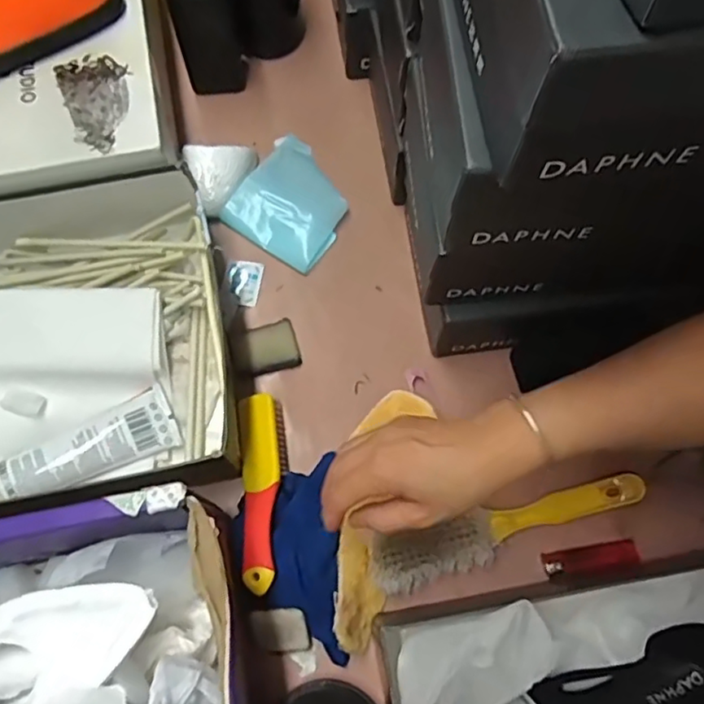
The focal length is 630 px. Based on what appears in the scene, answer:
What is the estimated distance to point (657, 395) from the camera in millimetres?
370

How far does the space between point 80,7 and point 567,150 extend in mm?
453

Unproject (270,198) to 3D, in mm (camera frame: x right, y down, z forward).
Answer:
(-79, -149, 616)

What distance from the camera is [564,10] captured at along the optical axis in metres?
0.226

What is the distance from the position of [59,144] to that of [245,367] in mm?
236

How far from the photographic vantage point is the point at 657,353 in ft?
1.224

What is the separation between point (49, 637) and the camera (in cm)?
38.6

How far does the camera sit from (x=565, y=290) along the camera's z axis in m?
0.484

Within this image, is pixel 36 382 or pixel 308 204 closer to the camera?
pixel 36 382

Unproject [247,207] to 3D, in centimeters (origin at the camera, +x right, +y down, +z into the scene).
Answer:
(-10.0, -13.8, 60.9)

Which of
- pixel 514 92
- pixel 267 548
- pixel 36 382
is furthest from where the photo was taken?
pixel 36 382

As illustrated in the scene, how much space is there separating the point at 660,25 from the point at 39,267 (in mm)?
538

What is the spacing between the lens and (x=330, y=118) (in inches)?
27.55

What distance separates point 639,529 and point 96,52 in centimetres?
60.9

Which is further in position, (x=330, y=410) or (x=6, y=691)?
(x=330, y=410)

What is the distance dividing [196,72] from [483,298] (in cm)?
37.9

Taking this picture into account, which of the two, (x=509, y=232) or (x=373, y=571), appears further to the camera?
(x=373, y=571)

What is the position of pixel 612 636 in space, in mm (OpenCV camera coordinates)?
(191, 209, 466)

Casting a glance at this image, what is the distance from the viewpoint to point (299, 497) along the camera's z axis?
511mm

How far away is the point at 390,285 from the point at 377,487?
252 mm

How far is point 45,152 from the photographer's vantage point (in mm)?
510

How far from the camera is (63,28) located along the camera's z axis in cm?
53.3

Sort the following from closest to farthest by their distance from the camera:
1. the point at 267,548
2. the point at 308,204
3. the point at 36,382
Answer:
the point at 267,548, the point at 36,382, the point at 308,204
